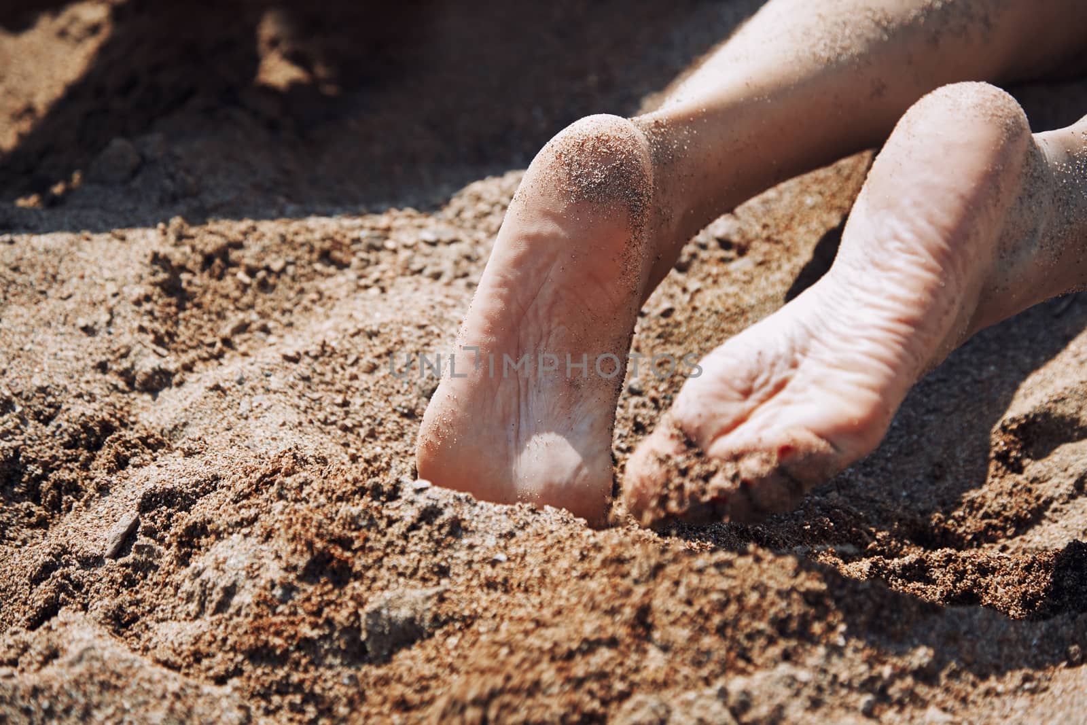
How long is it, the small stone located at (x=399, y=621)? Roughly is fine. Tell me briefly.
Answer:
Around 40 millimeters, longest side.
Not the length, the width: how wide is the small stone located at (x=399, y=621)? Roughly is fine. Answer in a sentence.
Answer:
It's about 24 millimeters across.
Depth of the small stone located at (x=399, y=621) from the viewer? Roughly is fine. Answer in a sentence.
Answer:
The depth is 493 millimeters.
